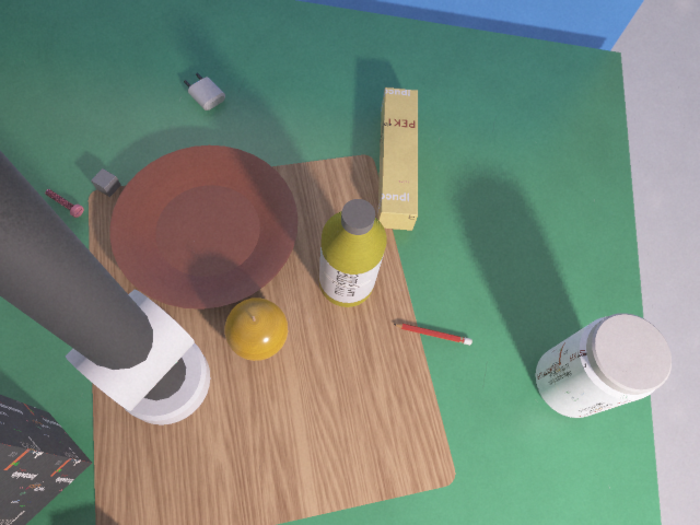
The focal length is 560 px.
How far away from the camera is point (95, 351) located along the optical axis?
389 millimetres

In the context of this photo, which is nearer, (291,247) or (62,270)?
(62,270)

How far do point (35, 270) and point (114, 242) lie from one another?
1.108 ft

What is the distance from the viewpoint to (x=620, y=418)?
0.600 meters

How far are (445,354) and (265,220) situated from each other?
0.851ft

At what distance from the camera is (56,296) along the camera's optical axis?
0.317m

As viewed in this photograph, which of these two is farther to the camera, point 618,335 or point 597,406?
point 597,406

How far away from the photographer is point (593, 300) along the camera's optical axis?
654 mm

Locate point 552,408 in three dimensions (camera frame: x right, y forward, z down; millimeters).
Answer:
(216, 591, 155)

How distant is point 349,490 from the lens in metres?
0.550

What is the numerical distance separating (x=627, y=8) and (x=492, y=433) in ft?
2.131

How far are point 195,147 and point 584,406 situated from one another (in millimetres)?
518

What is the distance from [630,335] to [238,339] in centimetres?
36.5

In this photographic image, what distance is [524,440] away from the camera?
0.583m

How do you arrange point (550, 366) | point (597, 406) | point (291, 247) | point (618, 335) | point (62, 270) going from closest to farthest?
1. point (62, 270)
2. point (618, 335)
3. point (597, 406)
4. point (550, 366)
5. point (291, 247)

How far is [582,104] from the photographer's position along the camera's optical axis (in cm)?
77.4

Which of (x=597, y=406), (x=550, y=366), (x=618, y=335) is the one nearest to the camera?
(x=618, y=335)

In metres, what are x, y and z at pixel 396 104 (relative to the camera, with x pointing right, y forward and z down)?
(0.059, 0.700, -0.199)

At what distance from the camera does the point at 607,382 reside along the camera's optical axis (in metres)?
0.486

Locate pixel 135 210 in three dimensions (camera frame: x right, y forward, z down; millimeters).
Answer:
(-248, 641, -60)

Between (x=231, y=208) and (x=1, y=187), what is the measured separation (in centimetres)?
41.3

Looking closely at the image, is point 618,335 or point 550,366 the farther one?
point 550,366

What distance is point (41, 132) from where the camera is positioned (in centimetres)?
69.2
